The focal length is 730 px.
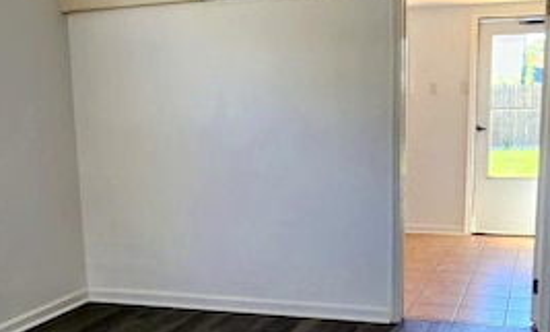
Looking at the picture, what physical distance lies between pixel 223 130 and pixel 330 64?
71cm

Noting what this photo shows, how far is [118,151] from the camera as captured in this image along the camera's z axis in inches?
181

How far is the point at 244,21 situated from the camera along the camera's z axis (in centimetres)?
431

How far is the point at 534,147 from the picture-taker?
723 cm

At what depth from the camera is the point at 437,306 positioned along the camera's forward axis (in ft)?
15.4

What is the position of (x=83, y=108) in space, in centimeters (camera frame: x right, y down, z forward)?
(-122, -37, 459)

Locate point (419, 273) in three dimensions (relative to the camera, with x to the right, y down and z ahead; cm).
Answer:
(101, 79, 559)

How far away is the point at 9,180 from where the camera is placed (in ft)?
12.9

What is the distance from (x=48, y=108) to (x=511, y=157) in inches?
177

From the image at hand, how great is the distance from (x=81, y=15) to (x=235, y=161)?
1325mm

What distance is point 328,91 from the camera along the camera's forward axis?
4.27m

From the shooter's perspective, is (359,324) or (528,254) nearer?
(359,324)

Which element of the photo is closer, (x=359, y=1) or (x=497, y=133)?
(x=359, y=1)

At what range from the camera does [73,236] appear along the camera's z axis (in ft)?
15.1

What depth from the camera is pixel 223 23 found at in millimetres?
4341

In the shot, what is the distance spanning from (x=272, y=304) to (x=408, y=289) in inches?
42.6

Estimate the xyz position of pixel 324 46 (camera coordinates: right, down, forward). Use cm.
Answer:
(25, -65, 425)

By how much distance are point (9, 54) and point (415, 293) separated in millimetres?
2962

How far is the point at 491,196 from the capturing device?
7.23 metres

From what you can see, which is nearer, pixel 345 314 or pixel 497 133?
pixel 345 314

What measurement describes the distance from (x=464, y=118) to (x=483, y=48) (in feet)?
2.03
